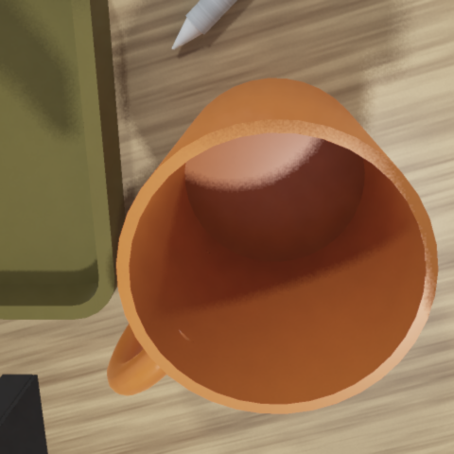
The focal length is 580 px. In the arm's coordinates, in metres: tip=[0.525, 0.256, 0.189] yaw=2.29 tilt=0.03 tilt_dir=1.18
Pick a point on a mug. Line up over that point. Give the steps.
Mug: at (272, 257)
Spot straight below the gripper: (272, 221)
Gap right in the image ≈ 0.000 m
Gap up in the image ≈ -0.016 m
Image right, in the arm's axes = (cos(yaw), sin(yaw)) = (cos(2.29), sin(2.29)) = (-0.659, 0.752)
Image up, in the arm's axes = (-sin(yaw), cos(yaw)) = (-0.752, -0.659)
Move = gap right × image right + gap up × image up = 0.000 × (-0.659, 0.752) + (-0.016) × (-0.752, -0.659) = (0.012, 0.011) m
Goal = tip + move = (0.525, 0.256) + (0.012, 0.011) = (0.537, 0.267) m
Length of the move = √(0.012² + 0.011²) = 0.016 m
Lined up before the move (within 0.02 m)? 0.016 < 0.02, so yes
